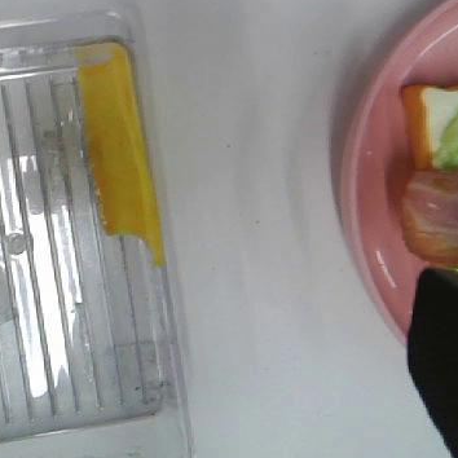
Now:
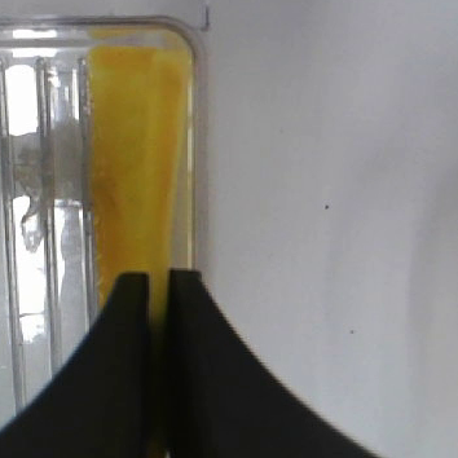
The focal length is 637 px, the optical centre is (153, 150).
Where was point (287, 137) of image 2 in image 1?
[199, 106]
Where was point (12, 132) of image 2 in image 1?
[38, 122]
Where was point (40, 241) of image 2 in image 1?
[61, 185]
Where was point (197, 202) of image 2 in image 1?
[151, 151]
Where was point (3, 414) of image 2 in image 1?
[49, 298]
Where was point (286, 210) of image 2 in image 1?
[205, 149]
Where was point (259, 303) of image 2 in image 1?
[197, 209]
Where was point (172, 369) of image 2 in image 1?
on the gripper
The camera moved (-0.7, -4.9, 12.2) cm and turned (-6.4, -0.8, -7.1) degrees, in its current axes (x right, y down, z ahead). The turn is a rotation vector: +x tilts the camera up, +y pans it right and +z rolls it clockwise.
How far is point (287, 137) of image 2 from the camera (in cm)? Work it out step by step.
Same point in image 1: (199, 106)
Lens distortion: small
With the camera's turn undone = (199, 106) rotated by (6.4, 0.8, 7.1) degrees = (218, 40)
Parallax in y = 40 - 137 = -97 px
Pixels from centre = 40 - 150 = -110 px
Depth = (focal length * move down - pixels from centre * move ahead) / parallax = (637 * (-4.9) - (-110) * 12.2) / (-97) = (-3121.3 - (-1342)) / (-97) = -1779.3 / (-97) = 18.3 cm
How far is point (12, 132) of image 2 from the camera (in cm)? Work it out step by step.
Same point in image 1: (38, 122)
Lens distortion: small
With the camera's turn undone = (38, 122) rotated by (6.4, 0.8, 7.1) degrees = (55, 37)
Parallax in y = 37 - 132 = -95 px
Pixels from centre = 37 - 150 = -113 px
Depth = (focal length * move down - pixels from centre * move ahead) / parallax = (637 * (-4.9) - (-113) * 12.2) / (-95) = (-3121.3 - (-1378.6)) / (-95) = -1742.7 / (-95) = 18.3 cm
